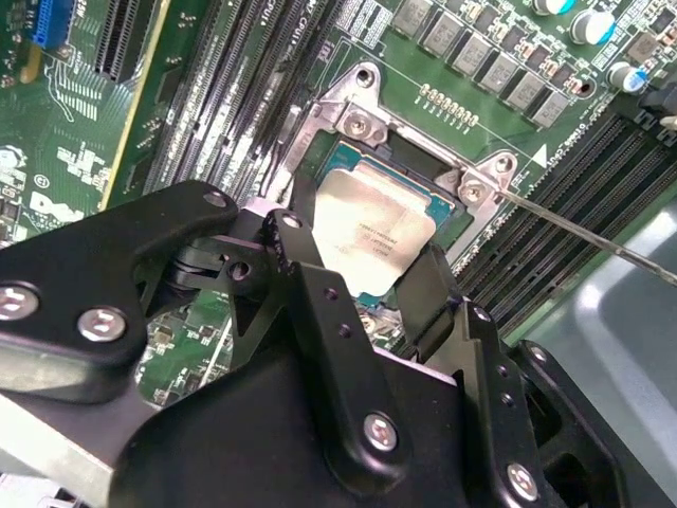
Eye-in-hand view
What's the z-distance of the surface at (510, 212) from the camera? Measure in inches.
The depth is 6.1 in.
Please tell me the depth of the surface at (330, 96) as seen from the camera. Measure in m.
0.133 m or so.
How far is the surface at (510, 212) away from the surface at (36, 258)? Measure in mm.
It's about 145 mm.
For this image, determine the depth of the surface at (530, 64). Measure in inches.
It's 5.0 in away.
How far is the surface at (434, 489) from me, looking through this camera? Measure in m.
The camera is 0.066 m from the surface at (434, 489).
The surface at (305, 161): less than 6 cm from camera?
No.
